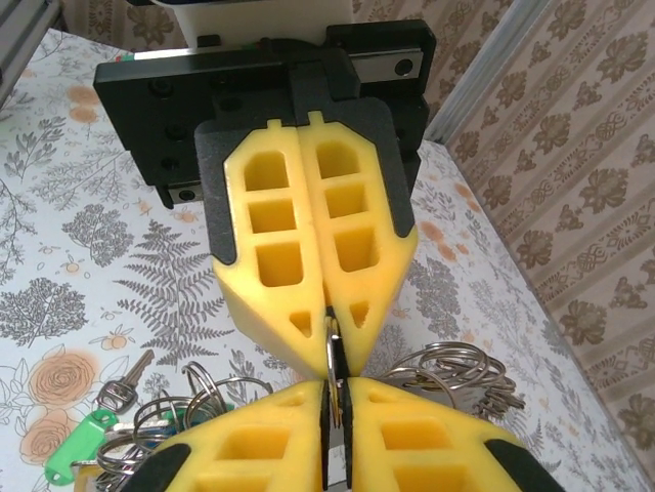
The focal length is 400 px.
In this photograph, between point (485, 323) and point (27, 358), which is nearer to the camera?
point (27, 358)

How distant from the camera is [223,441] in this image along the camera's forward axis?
0.216 feet

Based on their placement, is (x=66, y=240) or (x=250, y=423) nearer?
(x=250, y=423)

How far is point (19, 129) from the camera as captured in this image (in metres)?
0.411

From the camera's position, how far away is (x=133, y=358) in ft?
1.024

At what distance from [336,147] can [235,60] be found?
3.8 cm

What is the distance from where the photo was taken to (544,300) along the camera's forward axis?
0.639m

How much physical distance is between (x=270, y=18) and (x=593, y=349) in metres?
0.629

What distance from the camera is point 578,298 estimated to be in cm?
59.1

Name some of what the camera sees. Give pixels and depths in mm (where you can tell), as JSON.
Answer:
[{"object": "keyring", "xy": [333, 354]}, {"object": "bare metal key", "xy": [128, 378], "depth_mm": 299}, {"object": "green-headed key", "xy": [77, 451], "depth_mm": 257}]

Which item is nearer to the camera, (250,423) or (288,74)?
(250,423)

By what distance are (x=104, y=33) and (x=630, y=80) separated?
2.619 feet

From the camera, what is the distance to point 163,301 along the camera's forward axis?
1.157ft

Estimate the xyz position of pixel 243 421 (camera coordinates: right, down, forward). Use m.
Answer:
(-0.016, 0.031, 0.071)

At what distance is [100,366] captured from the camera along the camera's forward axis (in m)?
0.298

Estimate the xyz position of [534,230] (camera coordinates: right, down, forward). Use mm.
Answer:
(345, -26, 672)

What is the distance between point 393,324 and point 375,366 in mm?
64

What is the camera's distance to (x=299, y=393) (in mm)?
82
